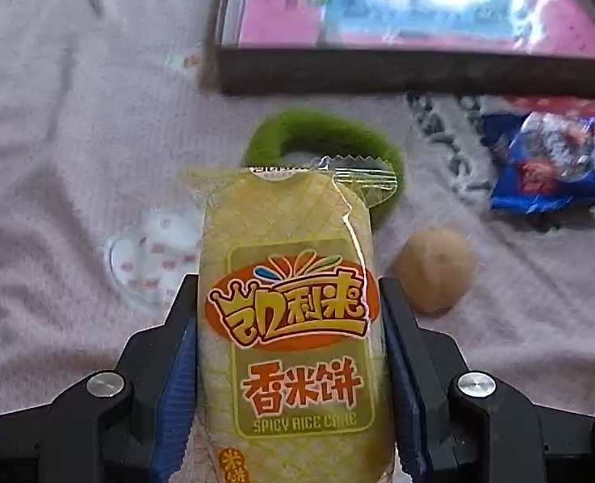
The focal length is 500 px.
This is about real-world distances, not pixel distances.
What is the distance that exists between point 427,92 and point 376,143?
0.078m

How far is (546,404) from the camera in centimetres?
17.7

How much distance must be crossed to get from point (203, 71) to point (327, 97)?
0.083 m

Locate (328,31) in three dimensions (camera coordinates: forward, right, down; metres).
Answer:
(0.321, 0.021, -0.143)

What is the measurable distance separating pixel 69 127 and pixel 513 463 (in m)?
0.276

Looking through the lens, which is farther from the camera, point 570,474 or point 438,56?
point 438,56

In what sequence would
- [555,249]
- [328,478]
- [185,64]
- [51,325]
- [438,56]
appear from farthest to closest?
1. [185,64]
2. [438,56]
3. [555,249]
4. [51,325]
5. [328,478]

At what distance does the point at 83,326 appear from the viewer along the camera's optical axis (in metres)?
0.200

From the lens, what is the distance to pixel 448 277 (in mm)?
199

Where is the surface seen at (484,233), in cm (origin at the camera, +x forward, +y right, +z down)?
(23.0, 9.0, -0.2)

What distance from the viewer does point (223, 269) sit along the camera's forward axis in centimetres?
10.9

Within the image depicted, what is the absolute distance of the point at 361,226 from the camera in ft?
0.368

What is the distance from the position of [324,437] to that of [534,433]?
4.1cm

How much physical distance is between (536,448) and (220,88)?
0.896 feet

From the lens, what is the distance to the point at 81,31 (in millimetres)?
320

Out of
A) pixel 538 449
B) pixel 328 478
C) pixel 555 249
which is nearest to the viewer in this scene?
pixel 538 449

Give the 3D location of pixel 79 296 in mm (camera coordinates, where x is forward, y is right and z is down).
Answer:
(208, -97, 27)

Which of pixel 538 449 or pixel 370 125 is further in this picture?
pixel 370 125

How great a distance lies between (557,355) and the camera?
18.7 cm

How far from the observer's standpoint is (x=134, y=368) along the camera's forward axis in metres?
0.088

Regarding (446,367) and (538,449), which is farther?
(446,367)

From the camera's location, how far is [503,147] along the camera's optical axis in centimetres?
24.8

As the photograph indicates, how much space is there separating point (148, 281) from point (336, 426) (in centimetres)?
14.3
